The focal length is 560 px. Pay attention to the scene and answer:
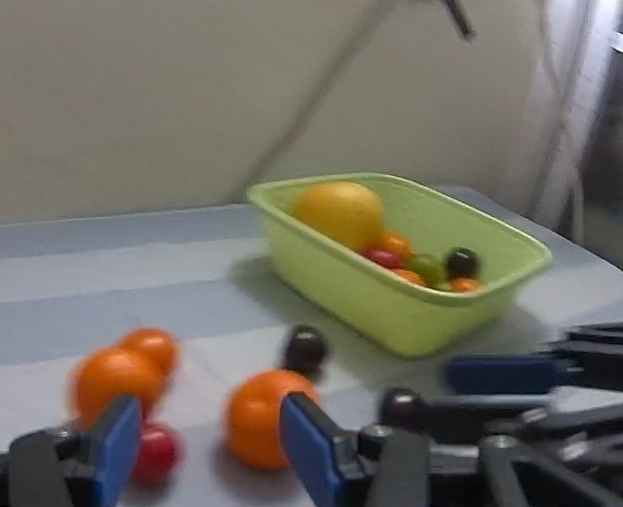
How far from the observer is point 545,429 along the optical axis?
17.9cm

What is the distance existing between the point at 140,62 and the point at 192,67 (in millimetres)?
45

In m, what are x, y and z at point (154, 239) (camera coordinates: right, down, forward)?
(-0.115, -0.011, 0.402)

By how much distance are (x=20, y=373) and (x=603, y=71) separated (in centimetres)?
74.6

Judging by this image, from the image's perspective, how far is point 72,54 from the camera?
0.362m

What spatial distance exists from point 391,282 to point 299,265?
0.079 m

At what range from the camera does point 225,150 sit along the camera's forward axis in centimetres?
48.4

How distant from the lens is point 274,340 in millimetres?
313

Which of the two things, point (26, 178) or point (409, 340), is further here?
point (26, 178)

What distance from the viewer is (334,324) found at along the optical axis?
33.9cm

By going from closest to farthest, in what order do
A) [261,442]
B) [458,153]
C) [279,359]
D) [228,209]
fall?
[261,442] < [279,359] < [228,209] < [458,153]

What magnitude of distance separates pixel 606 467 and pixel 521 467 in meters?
0.088

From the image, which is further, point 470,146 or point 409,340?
point 470,146

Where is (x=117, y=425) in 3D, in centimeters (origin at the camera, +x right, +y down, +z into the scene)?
(-4.1, 3.7, 11.2)

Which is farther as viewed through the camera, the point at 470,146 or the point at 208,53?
the point at 470,146

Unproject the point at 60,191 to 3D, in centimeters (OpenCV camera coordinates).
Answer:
(-19.5, -5.0, 40.5)

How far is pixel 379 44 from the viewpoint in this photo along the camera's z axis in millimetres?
531

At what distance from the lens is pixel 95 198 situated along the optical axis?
42.8 cm

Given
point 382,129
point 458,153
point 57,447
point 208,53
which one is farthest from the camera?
point 458,153

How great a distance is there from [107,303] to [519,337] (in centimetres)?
27.6

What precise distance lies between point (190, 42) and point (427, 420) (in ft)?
1.107

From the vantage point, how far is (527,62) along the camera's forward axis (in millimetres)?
693

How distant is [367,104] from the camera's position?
558mm
